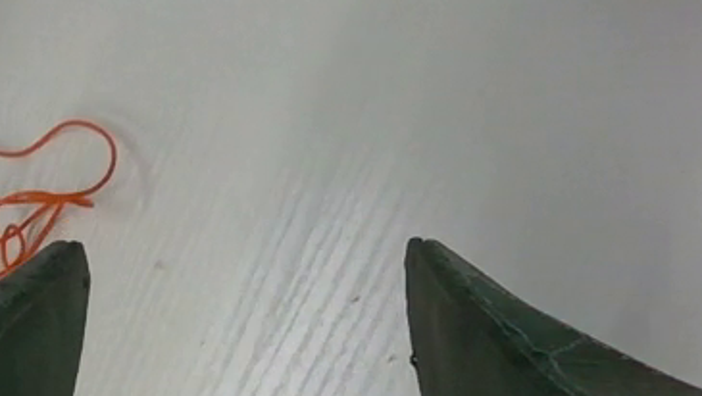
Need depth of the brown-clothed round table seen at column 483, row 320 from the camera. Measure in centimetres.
This image doesn't seem to have a brown-clothed round table in it.
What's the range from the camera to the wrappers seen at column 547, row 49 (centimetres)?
I don't see any wrappers in this image.
